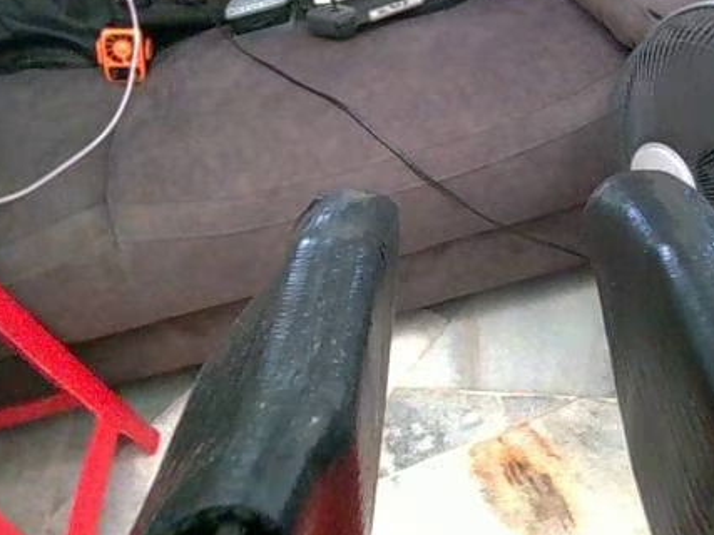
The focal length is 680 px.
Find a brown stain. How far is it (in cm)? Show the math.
Pixel: (527, 484)
Opposite edges: (504, 522), (574, 477)
Size in pixels = sqrt((574 - 504)**2 + (522 - 477)**2) = 83 px
Physical size ~ 10.5 cm
Depth = focal length * physical size / size in pixels = 680 * 10.5 / 83 = 86.0 cm
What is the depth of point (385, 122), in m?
0.828
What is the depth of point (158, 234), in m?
0.801
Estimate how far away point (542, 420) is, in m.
0.922
